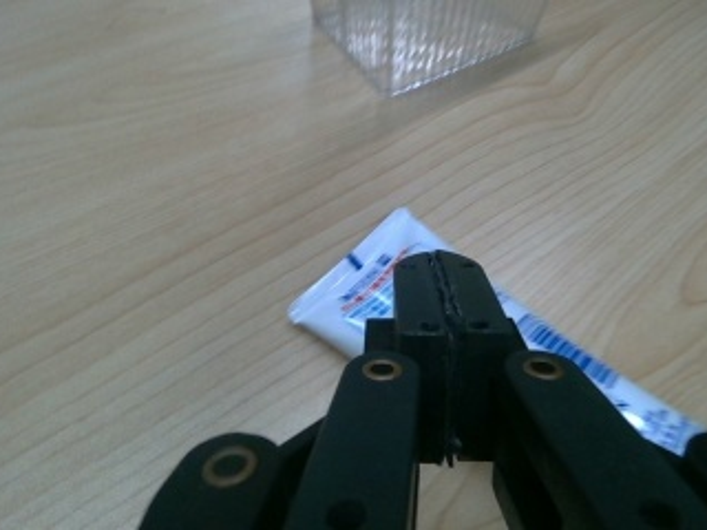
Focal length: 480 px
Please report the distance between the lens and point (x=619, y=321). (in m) 0.173 m
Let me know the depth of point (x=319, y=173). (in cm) 21.0 cm
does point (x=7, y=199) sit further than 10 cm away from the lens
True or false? True
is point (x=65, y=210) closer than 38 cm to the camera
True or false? True
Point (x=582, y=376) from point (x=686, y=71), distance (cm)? 25.8 cm
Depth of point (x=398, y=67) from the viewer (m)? 0.221 m
